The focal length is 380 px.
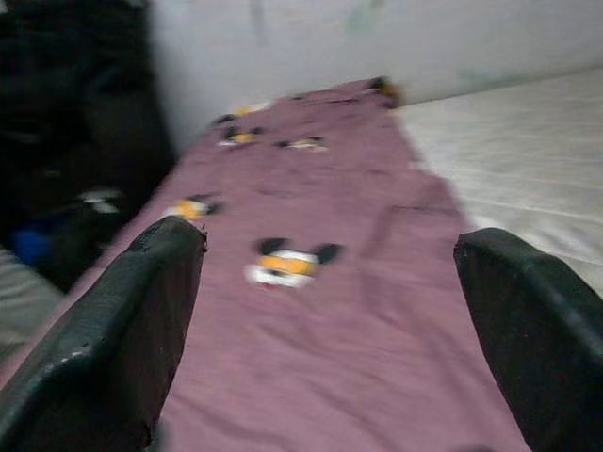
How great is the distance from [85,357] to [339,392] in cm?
32.3

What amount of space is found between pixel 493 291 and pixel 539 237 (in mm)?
495

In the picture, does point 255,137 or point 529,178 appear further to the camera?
point 255,137

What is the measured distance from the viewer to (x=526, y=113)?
0.911 metres

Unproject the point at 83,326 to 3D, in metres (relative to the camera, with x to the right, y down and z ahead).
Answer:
(-0.033, 0.015, 0.058)

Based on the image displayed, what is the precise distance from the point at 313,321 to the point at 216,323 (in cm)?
12.2

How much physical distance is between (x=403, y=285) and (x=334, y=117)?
73.0cm

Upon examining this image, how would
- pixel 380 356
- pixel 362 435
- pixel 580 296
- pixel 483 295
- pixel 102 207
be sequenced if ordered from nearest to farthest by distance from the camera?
pixel 580 296 < pixel 483 295 < pixel 362 435 < pixel 380 356 < pixel 102 207

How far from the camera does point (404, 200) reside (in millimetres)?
621

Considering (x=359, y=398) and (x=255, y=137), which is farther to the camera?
(x=255, y=137)

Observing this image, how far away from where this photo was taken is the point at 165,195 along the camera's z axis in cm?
89.1

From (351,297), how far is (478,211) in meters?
0.270

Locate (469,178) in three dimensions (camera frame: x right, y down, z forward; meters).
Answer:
(0.298, -0.079, 0.687)

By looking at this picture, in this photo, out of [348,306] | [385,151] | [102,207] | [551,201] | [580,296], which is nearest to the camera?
[580,296]

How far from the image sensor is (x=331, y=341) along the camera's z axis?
398mm

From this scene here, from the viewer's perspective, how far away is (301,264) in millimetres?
541

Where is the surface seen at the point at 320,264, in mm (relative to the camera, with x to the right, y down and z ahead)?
(26, 57, 529)

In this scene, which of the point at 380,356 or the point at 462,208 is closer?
the point at 380,356

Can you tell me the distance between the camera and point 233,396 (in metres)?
0.365

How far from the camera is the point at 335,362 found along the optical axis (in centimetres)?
37.2

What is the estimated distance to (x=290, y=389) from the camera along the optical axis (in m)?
0.356

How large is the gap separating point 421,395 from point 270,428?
0.425 feet

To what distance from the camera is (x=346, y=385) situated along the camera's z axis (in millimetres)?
347
